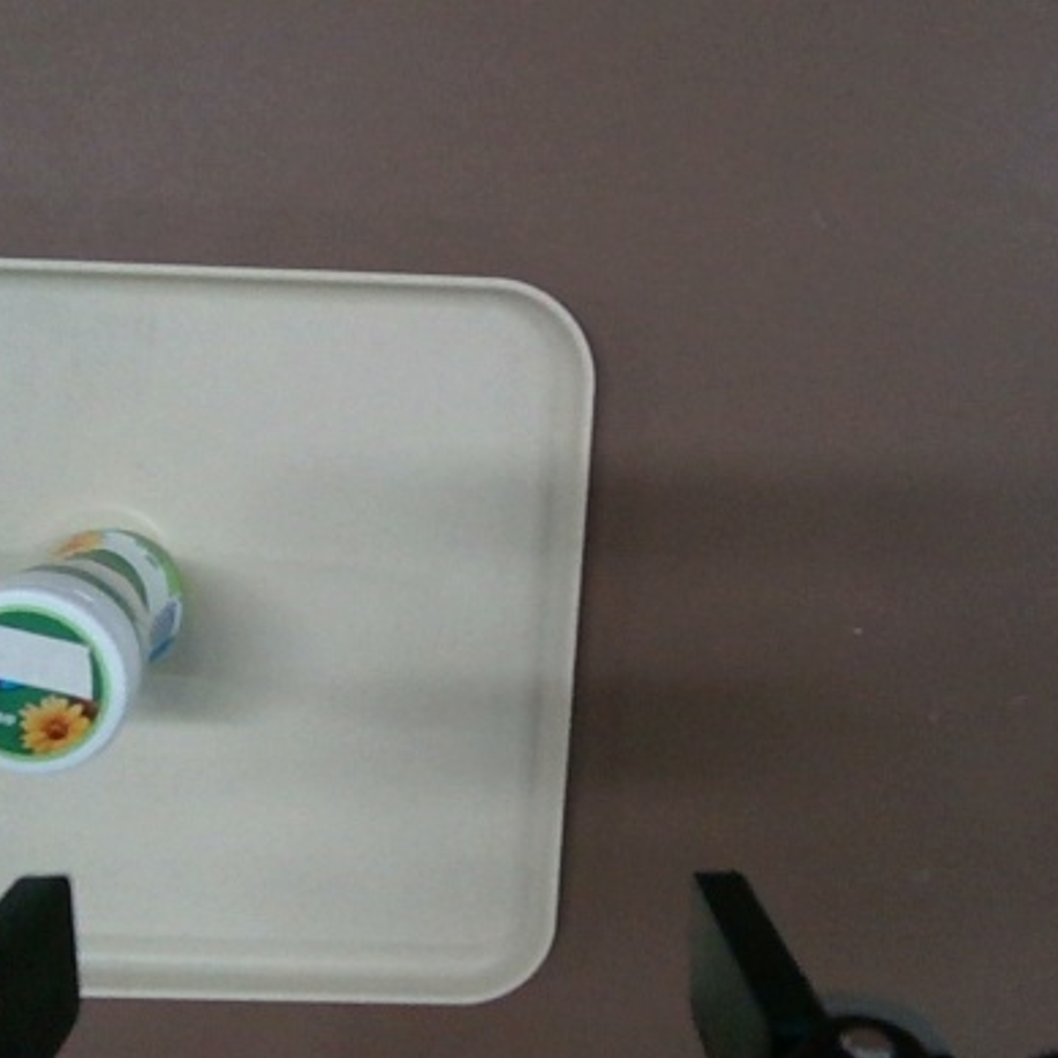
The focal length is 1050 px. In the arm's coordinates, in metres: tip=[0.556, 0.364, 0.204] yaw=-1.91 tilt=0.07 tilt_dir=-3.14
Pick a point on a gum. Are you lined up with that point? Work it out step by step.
Gum: at (36, 670)
Spot straight below the gripper: (412, 553)
Offset right in the image: about -0.101 m
Offset up in the image: about -0.009 m
Image right, in the arm's axes = (cos(yaw), sin(yaw)) = (cos(-1.91), sin(-1.91)) = (-0.333, -0.943)
Image up, in the arm's axes = (-sin(yaw), cos(yaw)) = (0.943, -0.333)
Move = offset right * image right + offset up * image up = -0.101 * (-0.333, -0.943) + (-0.009) * (0.943, -0.333) = (0.025, 0.098) m
Goal = tip + move = (0.556, 0.364) + (0.025, 0.098) = (0.581, 0.462) m
Distance to move = sqrt(0.025^2 + 0.098^2) = 0.101 m
Lined up (within 0.02 m)? 0.101 >= 0.02, so no
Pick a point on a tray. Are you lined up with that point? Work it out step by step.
Tray: at (333, 466)
Spot straight below the gripper: (412, 553)
Offset right in the image: about -0.026 m
Offset up in the image: about 0.032 m
Image right, in the arm's axes = (cos(yaw), sin(yaw)) = (cos(-1.91), sin(-1.91)) = (-0.333, -0.943)
Image up, in the arm's axes = (-sin(yaw), cos(yaw)) = (0.943, -0.333)
Move = offset right * image right + offset up * image up = -0.026 * (-0.333, -0.943) + 0.032 * (0.943, -0.333) = (0.039, 0.014) m
Goal = tip + move = (0.556, 0.364) + (0.039, 0.014) = (0.595, 0.378) m
Distance to move = sqrt(0.039^2 + 0.014^2) = 0.041 m
Lined up (within 0.02 m)? 0.041 >= 0.02, so no
